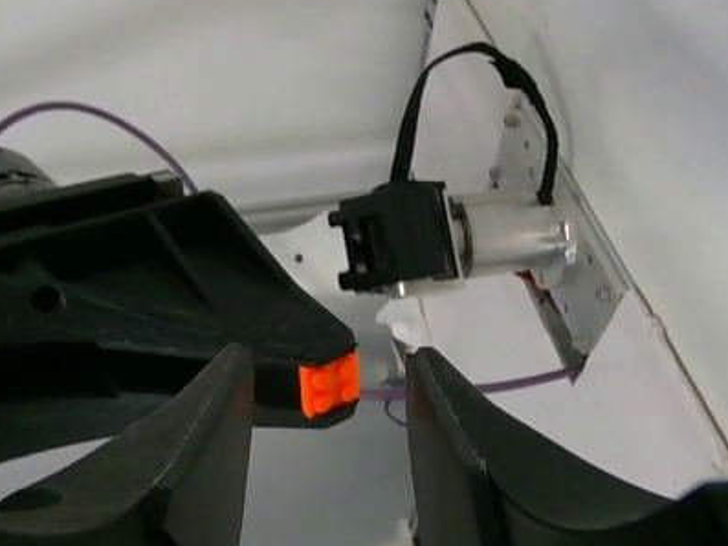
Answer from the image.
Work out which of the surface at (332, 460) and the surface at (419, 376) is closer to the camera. the surface at (419, 376)
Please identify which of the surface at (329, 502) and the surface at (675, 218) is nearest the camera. the surface at (675, 218)
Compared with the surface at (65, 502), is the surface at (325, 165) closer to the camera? no
